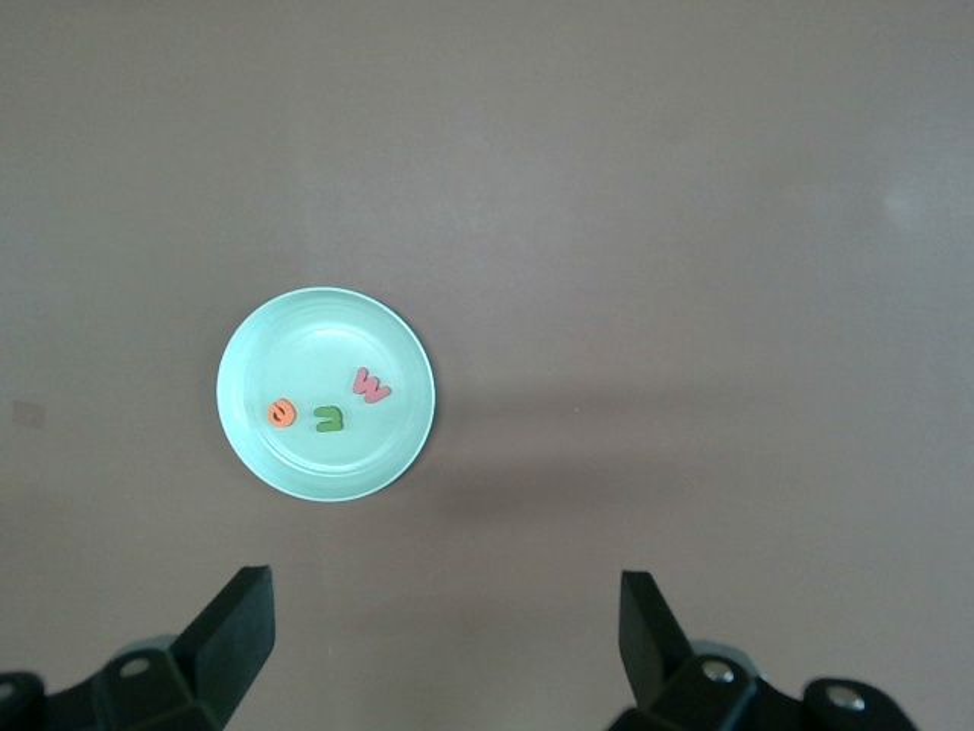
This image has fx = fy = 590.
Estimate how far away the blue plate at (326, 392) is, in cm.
53.6
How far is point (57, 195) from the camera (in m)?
0.537
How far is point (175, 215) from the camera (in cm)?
54.0
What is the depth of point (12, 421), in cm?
56.2
